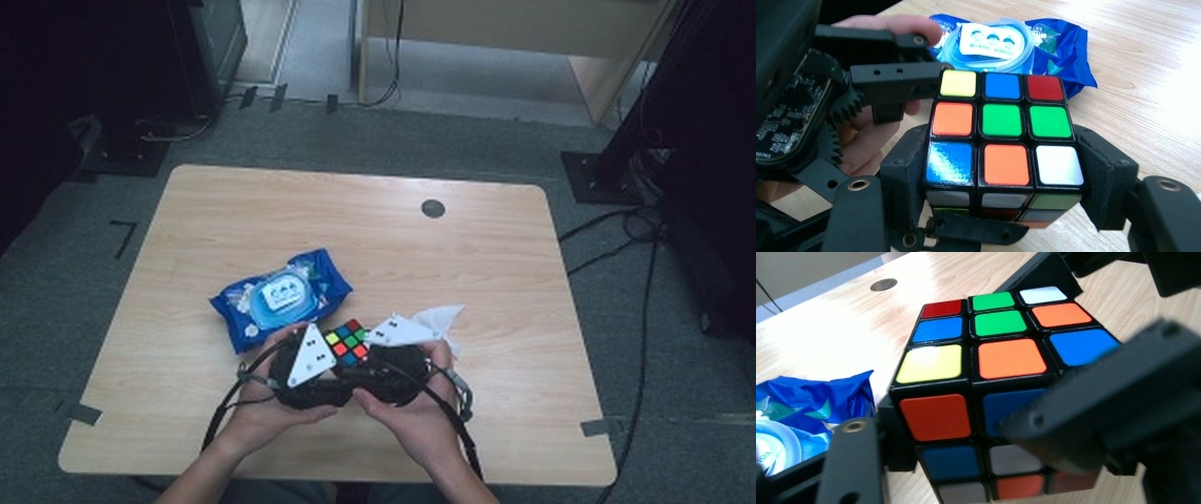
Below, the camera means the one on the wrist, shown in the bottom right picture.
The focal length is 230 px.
From where the picture was taken, the spot at pixel (x=1044, y=292) is about 80 millimeters away.
The image puts the spot at pixel (x=1128, y=292) at a depth of 304 millimeters.
The cube seen at (x=982, y=357) has a depth from the camera of 54 millimeters.
By my estimate, the spot at pixel (x=908, y=300) is 356 millimeters from the camera.
Of the two, the spot at pixel (x=1021, y=457) and the spot at pixel (x=816, y=336), the one nearest the camera is the spot at pixel (x=1021, y=457).
A string stretched from the spot at pixel (x=1044, y=292) to the cube seen at (x=982, y=357) would measure 42 millimeters.
